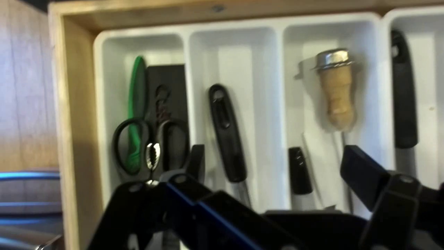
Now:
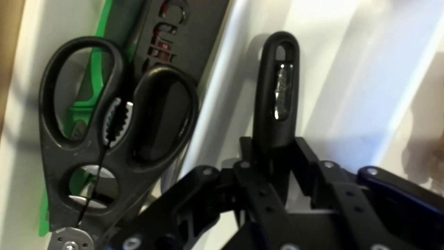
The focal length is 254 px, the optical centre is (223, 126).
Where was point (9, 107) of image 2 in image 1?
[102, 165]
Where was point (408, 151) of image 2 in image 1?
[317, 115]
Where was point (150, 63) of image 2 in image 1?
[159, 121]
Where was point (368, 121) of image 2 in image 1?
[276, 108]
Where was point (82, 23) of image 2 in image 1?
[121, 115]
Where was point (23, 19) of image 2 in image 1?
[98, 123]
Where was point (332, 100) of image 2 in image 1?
[261, 104]
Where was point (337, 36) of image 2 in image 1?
[249, 71]
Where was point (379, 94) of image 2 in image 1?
[275, 93]
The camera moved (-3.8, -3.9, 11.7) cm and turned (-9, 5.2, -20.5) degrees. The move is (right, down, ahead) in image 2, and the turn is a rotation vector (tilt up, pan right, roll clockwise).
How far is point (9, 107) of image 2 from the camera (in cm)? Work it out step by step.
Match in image 1: (102, 165)
Lens distortion: small
Corrected for the turn = (102, 165) rotated by (9, -5.2, 20.5) degrees = (73, 75)
Shift in x = 73 - 9 = 64 px
Pixels from centre = 73 - 223 = -150 px
Depth = (focal length × move right - pixels from centre × move ahead) / shift = (254 × (-3.8) - (-150) × 11.7) / 64 = (-965.2 - (-1755)) / 64 = 789.8 / 64 = 12.3 cm
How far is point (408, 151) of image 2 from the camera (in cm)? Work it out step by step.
Match in image 1: (317, 115)
Lens distortion: small
Corrected for the turn = (317, 115) rotated by (9, -5.2, 20.5) degrees = (298, 105)
Shift in x = 298 - 408 = -110 px
Pixels from centre = 298 - 223 = 75 px
Depth = (focal length × move right - pixels from centre × move ahead) / shift = (254 × (-3.8) - 75 × 11.7) / (-110) = (-965.2 - 877.5) / (-110) = -1842.7 / (-110) = 16.8 cm
